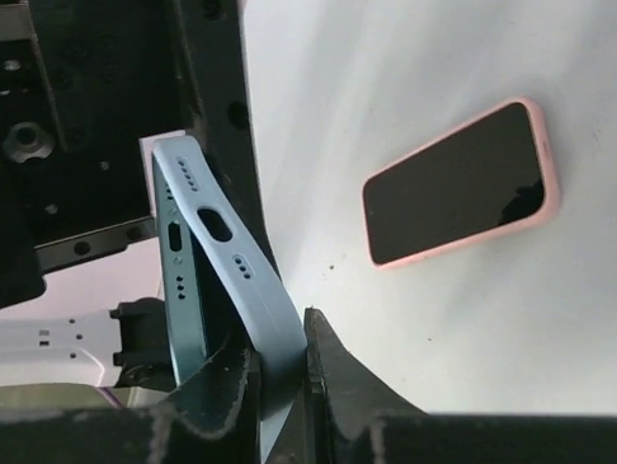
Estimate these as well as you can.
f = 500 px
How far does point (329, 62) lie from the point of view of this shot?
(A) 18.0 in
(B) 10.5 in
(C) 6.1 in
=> A
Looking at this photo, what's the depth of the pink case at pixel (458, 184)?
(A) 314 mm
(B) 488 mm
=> A
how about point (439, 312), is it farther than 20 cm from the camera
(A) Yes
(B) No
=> A
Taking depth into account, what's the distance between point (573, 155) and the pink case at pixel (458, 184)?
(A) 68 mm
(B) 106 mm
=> A
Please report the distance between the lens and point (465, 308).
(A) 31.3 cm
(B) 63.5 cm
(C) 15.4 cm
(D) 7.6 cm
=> A
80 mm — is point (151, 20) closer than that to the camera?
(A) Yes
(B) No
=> B
